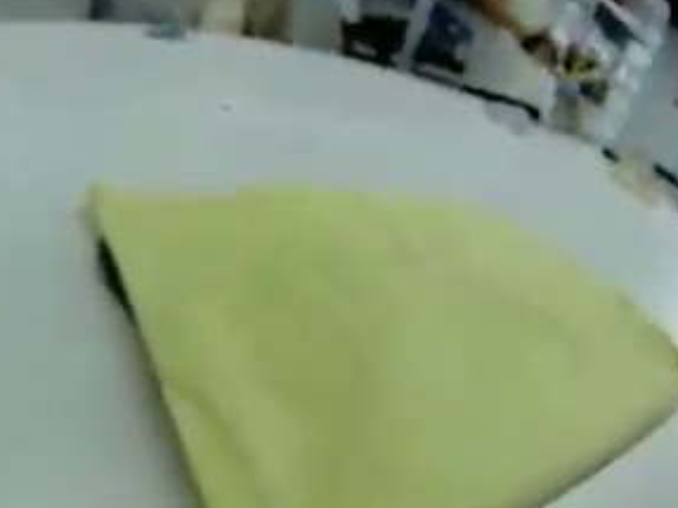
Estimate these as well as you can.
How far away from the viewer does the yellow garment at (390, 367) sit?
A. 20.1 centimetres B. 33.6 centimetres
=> A
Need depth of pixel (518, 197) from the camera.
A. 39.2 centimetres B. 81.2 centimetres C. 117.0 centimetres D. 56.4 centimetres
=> D
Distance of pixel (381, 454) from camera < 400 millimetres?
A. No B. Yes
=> B
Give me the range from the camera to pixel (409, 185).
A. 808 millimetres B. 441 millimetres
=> B
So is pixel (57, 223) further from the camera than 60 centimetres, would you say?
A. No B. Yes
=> A
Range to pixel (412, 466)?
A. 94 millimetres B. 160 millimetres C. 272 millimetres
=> B
